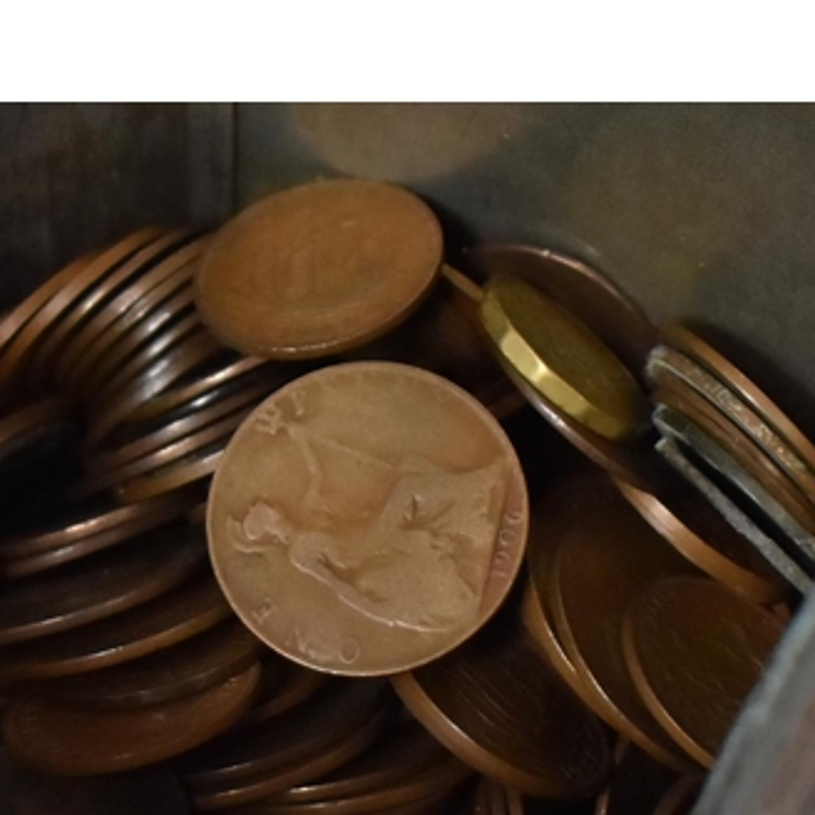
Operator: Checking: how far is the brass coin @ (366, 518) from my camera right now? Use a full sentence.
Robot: The estimated depth of the brass coin @ (366, 518) from the camera is 25.6 cm.
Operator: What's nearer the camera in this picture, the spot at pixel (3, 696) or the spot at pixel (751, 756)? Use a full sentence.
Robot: Of the spot at pixel (3, 696) and the spot at pixel (751, 756), nearest the camera position is the spot at pixel (751, 756).
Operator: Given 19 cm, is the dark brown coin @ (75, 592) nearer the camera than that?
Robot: No.
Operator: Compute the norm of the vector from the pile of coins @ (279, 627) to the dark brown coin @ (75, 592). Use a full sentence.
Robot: The distance from the pile of coins @ (279, 627) to the dark brown coin @ (75, 592) is 2.1 cm.
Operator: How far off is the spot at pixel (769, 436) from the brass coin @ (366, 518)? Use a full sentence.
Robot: The straight-line distance between the brass coin @ (366, 518) and the spot at pixel (769, 436) is 4.0 cm.
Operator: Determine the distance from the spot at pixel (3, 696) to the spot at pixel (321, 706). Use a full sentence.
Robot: A straight line from the spot at pixel (3, 696) to the spot at pixel (321, 706) would be 3.2 cm long.
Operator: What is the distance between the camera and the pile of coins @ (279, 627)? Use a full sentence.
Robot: The z-distance from the camera to the pile of coins @ (279, 627) is 25.2 cm.
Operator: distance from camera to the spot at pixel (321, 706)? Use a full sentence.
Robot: From the viewpoint of this photo, the spot at pixel (321, 706) is 25.9 cm away.
